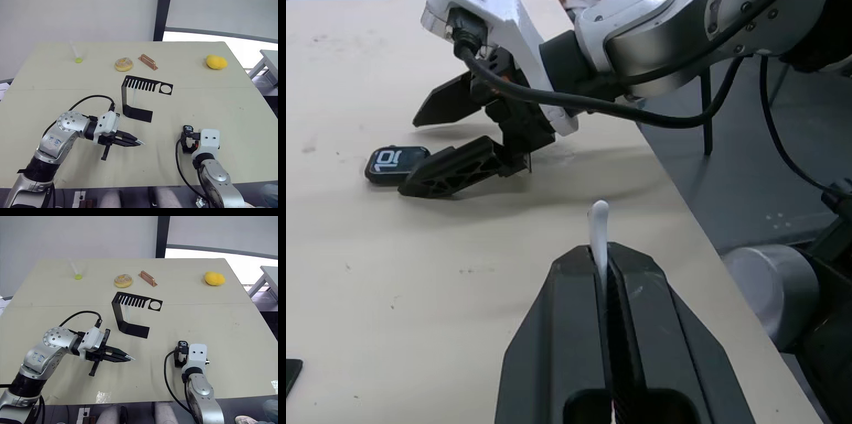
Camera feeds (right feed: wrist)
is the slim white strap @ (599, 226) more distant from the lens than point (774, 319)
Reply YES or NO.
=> NO
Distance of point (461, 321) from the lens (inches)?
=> 8.6in
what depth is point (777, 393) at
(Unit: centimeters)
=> 19.5cm
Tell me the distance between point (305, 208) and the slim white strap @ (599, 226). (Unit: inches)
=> 10.4in
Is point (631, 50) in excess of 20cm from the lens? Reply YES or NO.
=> YES
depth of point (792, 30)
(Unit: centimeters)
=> 25.0cm
